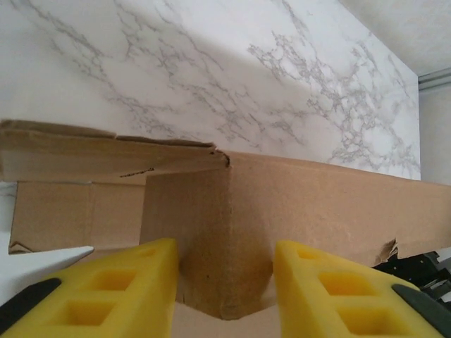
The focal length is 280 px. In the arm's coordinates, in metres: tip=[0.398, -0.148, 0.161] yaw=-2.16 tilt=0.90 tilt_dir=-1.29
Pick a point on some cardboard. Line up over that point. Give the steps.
Cardboard: at (227, 203)
Going straight down, the gripper lands at: (227, 253)
Offset right in the picture: about -0.008 m
Offset up in the picture: about 0.017 m
Picture right, in the arm's axes = (cos(yaw), sin(yaw)) = (cos(-2.16), sin(-2.16)) = (-0.556, -0.831)
Picture up, in the arm's axes = (-sin(yaw), cos(yaw)) = (0.831, -0.556)
Move = offset right * picture right + offset up * picture up = -0.008 * (-0.556, -0.831) + 0.017 * (0.831, -0.556) = (0.019, -0.003) m
Target = tip + move = (0.398, -0.148) + (0.019, -0.003) = (0.417, -0.151) m
Length of the move = sqrt(0.019^2 + (-0.003)^2) = 0.019 m
Lined up before moving (within 0.02 m)? 0.019 < 0.02, so yes
